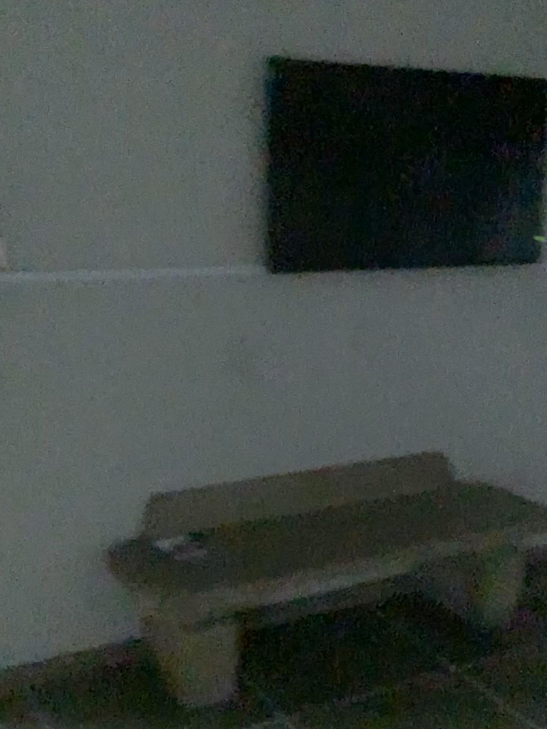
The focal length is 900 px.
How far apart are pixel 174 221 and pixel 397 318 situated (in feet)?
3.30

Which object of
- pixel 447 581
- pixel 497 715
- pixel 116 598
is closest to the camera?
pixel 497 715

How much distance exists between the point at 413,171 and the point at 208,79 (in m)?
0.86

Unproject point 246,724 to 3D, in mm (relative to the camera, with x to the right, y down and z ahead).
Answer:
(-87, 1155, 2869)

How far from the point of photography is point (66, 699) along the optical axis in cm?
300

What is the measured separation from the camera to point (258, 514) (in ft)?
11.1

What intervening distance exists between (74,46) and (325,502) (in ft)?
6.09

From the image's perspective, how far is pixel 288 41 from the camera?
3196 millimetres

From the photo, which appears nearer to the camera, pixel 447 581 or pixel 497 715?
pixel 497 715

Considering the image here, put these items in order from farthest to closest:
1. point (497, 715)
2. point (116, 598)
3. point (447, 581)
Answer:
point (447, 581) → point (116, 598) → point (497, 715)

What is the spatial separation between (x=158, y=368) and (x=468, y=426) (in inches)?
56.5

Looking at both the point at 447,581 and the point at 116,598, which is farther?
the point at 447,581

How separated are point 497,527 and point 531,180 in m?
1.41

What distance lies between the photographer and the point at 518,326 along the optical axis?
388cm

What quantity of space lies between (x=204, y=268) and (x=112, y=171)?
0.46 metres

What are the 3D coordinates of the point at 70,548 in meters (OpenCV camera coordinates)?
(-0.71, 0.64, 3.13)

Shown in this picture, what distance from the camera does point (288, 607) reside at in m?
3.01

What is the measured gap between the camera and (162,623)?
9.51ft

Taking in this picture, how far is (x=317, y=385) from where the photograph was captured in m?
3.49

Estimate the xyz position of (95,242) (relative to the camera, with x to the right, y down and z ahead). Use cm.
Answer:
(-59, -40, 300)

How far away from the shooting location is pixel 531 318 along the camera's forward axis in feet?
12.8

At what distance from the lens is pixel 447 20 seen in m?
3.47
